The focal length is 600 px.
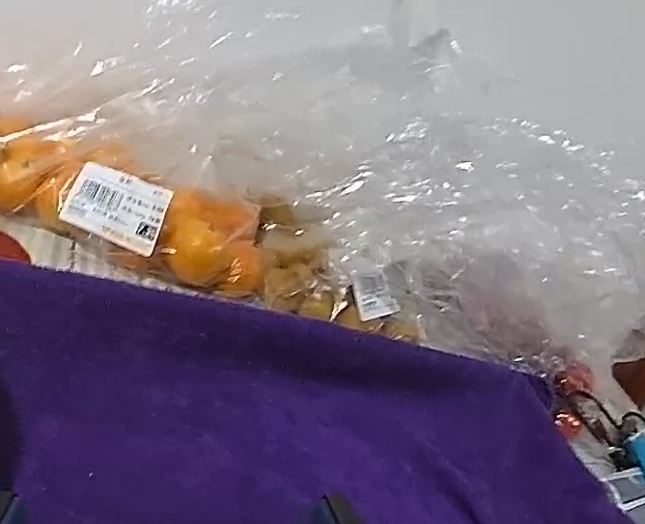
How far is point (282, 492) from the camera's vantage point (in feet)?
0.724

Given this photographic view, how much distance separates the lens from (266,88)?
0.340 metres

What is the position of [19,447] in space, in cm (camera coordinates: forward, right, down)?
(17.1, -9.9, 6.1)

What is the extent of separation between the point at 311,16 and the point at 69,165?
0.159 meters

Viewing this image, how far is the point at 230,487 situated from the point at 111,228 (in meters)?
0.159

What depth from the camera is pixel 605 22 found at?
17.87 inches

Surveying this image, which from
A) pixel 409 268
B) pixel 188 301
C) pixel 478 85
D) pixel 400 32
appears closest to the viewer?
pixel 188 301

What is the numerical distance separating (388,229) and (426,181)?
0.040m

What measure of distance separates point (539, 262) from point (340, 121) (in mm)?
151

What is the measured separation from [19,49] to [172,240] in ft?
0.528

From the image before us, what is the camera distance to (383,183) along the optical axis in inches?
14.46

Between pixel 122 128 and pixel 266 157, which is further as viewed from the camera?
pixel 266 157

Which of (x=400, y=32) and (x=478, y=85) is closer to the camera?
(x=400, y=32)

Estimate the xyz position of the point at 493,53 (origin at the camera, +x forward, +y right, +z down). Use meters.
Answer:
(0.440, 0.142, -0.166)

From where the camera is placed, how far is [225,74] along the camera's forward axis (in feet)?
1.067

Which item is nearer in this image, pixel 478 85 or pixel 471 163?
pixel 471 163

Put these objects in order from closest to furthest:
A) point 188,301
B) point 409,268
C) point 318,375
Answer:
point 188,301, point 318,375, point 409,268

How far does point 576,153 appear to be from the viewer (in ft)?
1.051

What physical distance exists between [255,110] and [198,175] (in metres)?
0.052

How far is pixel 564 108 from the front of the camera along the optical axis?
487 millimetres

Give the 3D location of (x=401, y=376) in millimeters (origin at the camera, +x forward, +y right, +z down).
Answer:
(313, 43, 60)

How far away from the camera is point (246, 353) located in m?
0.263

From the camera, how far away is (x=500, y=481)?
0.305m
